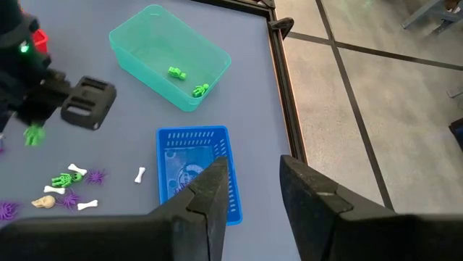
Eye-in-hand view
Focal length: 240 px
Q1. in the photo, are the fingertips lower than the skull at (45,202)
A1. No.

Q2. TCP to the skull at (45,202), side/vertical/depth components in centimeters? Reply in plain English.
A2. About 25.7 centimetres to the left, 14.3 centimetres down and 16.0 centimetres forward.

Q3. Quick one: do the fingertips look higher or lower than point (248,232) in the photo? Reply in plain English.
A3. In the photo, the fingertips appear higher than point (248,232).

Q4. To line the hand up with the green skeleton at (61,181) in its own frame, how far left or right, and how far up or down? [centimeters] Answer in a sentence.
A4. Aligning the claw with the green skeleton at (61,181) in the gripper frame takes 24.9 centimetres to the left and 12.7 centimetres down.

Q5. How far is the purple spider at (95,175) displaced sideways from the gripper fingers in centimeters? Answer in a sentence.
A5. It's 21.4 centimetres to the left.

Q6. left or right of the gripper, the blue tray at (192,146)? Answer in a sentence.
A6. I'm going with left.

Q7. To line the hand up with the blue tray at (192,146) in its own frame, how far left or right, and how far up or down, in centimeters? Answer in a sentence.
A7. In gripper coordinates, pointing the fingers straight at the blue tray at (192,146) calls for a shift of 8.1 centimetres to the left and 11.6 centimetres down.

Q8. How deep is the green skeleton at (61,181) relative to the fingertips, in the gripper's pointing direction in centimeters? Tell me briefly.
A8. Approx. 18.5 centimetres.

